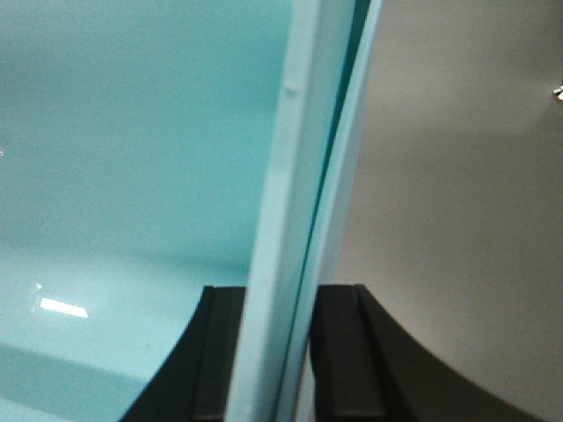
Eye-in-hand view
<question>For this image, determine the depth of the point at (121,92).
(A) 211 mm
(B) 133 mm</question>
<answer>A</answer>
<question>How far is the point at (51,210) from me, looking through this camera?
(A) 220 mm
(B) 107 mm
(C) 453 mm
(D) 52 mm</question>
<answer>A</answer>
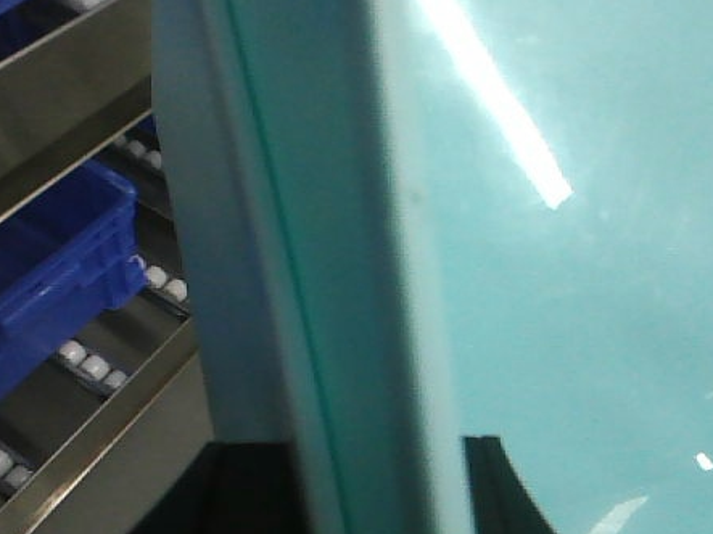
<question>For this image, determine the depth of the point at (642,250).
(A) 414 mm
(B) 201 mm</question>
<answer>B</answer>
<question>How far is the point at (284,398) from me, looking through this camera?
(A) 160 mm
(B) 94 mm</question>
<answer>B</answer>
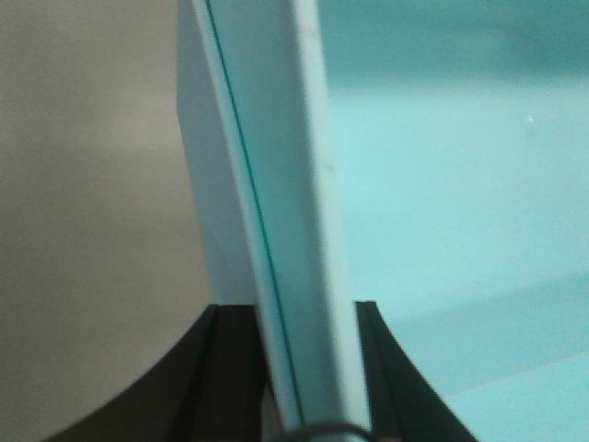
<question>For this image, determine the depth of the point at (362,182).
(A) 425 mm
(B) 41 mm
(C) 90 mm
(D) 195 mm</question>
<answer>D</answer>
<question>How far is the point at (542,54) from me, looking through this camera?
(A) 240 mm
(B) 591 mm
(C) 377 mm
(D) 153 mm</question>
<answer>A</answer>
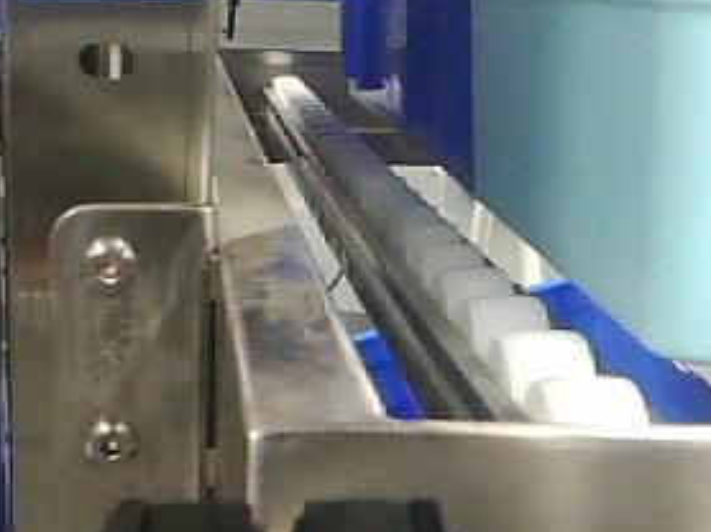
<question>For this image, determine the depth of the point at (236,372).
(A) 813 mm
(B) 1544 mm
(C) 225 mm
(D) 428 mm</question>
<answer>C</answer>
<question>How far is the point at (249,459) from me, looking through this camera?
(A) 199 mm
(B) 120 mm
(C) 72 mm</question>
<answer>A</answer>
